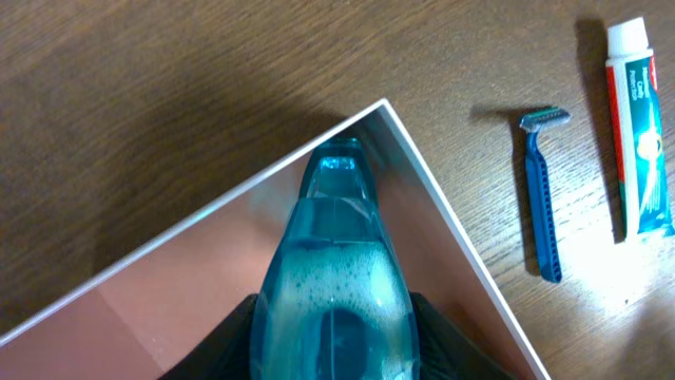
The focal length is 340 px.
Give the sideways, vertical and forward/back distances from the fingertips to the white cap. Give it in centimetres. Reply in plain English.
You'd move 16.8 cm right, 6.7 cm up and 14.7 cm forward.
